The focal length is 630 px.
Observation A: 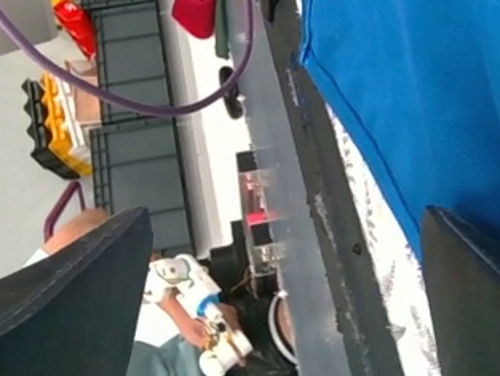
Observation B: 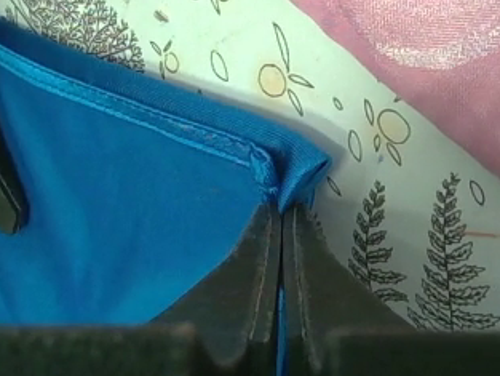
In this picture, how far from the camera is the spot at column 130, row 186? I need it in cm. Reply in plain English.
The depth is 19.3 centimetres.
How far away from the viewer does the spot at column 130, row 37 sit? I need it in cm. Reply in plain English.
Roughly 18.1 centimetres from the viewpoint.
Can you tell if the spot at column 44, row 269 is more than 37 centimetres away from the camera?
No.
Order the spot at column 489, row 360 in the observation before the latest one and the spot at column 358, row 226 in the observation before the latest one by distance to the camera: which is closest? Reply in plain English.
It's the spot at column 489, row 360 in the observation before the latest one.
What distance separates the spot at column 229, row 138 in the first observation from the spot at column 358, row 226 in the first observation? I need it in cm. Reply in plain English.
Best guess: 226.0 centimetres.
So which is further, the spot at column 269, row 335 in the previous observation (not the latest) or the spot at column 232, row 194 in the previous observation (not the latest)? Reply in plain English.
The spot at column 232, row 194 in the previous observation (not the latest) sits farther back.
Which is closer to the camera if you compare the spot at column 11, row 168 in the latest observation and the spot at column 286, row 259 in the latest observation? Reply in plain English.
I'd say the spot at column 286, row 259 in the latest observation.
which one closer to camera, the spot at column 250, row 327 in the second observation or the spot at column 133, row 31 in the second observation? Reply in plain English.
The nearer one is the spot at column 250, row 327 in the second observation.
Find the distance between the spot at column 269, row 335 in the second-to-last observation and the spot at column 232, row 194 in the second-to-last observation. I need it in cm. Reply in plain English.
Estimated: 152.0 centimetres.
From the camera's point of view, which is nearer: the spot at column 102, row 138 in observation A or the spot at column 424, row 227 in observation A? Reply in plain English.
That would be the spot at column 424, row 227 in observation A.
